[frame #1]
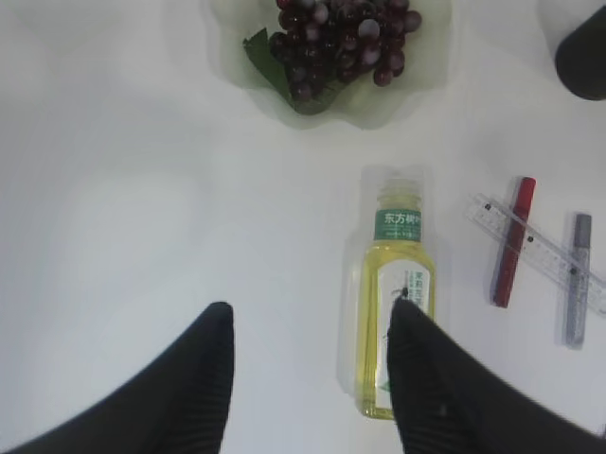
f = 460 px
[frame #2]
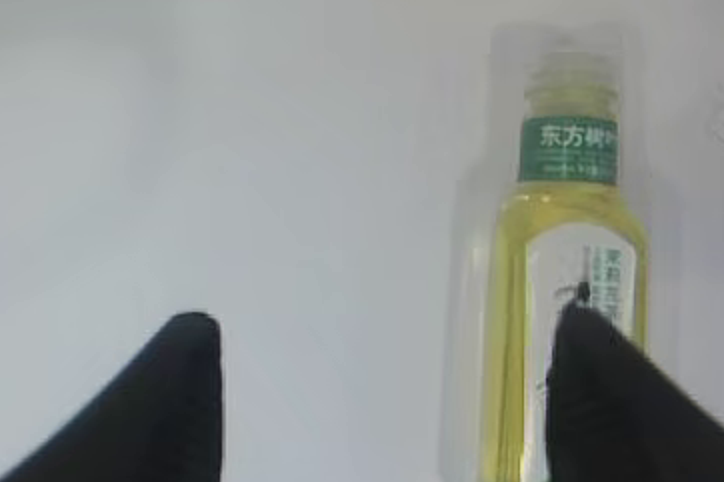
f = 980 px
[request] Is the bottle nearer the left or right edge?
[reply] right
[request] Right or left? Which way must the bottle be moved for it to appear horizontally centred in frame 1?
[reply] left
